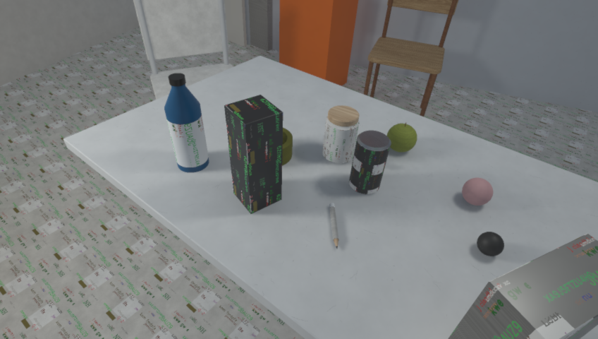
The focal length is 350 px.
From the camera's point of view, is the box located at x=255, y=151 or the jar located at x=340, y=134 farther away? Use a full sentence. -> Between the jar located at x=340, y=134 and the box located at x=255, y=151, the more distant from the lens is the jar.
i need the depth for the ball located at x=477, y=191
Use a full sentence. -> The ball located at x=477, y=191 appears at a camera distance of 0.684m.
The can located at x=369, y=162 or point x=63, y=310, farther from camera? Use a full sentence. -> When the can located at x=369, y=162 and point x=63, y=310 are compared by camera distance, the farther is point x=63, y=310.
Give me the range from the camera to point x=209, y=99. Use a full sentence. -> The z-distance from the camera to point x=209, y=99 is 1.003m.
